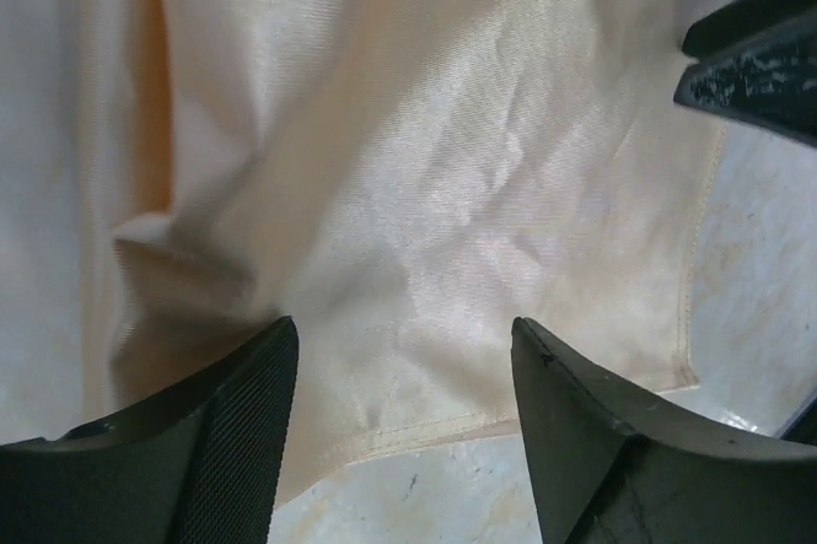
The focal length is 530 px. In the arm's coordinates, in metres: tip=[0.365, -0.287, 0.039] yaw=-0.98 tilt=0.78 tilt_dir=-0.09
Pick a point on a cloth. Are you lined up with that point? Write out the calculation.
Cloth: at (397, 159)
Where the gripper would land, going straight down: (366, 307)
Offset right in the picture ≈ 0.009 m
Offset up in the picture ≈ 0.046 m
Picture right, in the arm's axes = (cos(yaw), sin(yaw)) = (cos(-0.98), sin(-0.98)) = (0.557, -0.830)
Picture up, in the arm's axes = (-sin(yaw), cos(yaw)) = (0.830, 0.557)
Move = offset right * picture right + offset up * picture up = 0.009 * (0.557, -0.830) + 0.046 * (0.830, 0.557) = (0.043, 0.018) m
New position = tip + move = (0.365, -0.287) + (0.043, 0.018) = (0.408, -0.269) m
Distance to move = sqrt(0.043^2 + 0.018^2) = 0.047 m
Lined up (within 0.02 m)? 0.047 >= 0.02, so no
